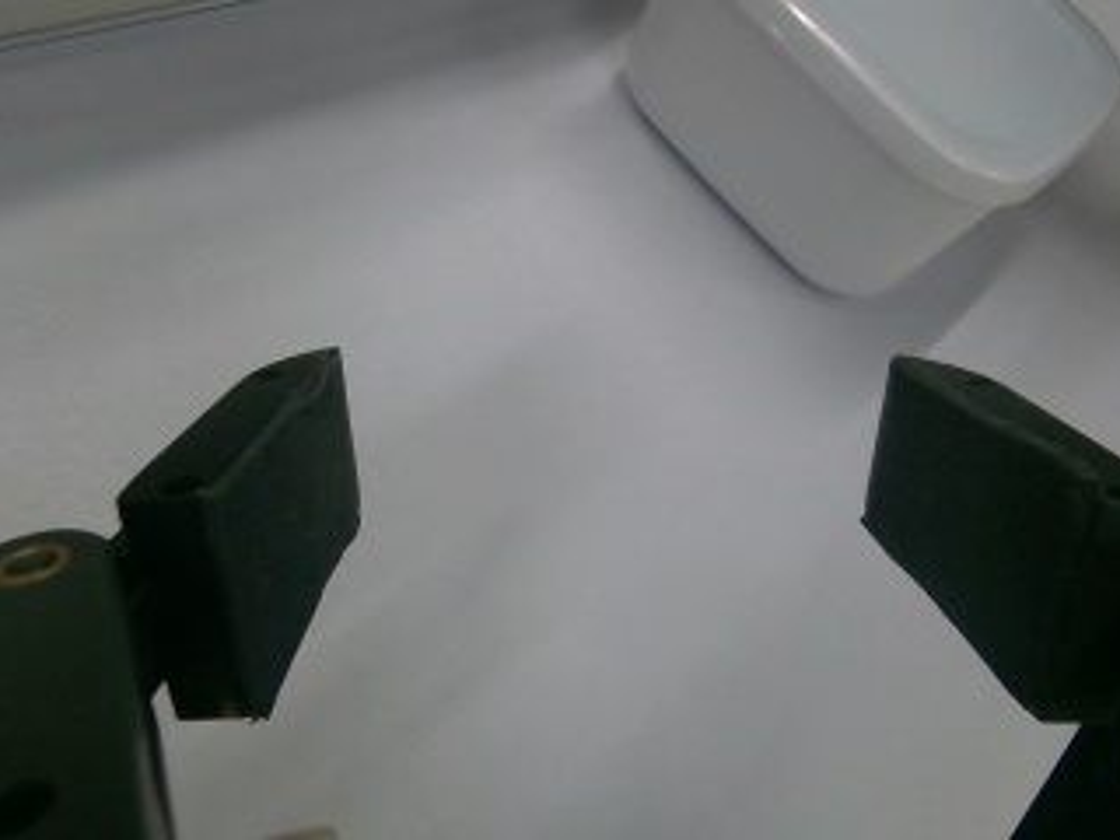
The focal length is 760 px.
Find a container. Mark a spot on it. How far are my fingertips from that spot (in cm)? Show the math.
Where the fingertips would meet: pixel (597, 387), depth ~ 10.8 cm
Container: pixel (887, 120), depth ~ 18.0 cm
Forward = object depth - fingertip depth = 18.0 - 10.8 = 7.2 cm
Right of the fingertips ~ 7.2 cm
Down from the fingertips ~ -6.7 cm
Distance = sqrt(forward**2 + right**2 + down**2) = sqrt(7.2**2 + 7.2**2 + (-6.7)**2) = 12.2 cm
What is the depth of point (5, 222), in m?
0.17
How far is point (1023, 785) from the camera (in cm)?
18.7
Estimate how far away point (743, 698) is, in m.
0.17
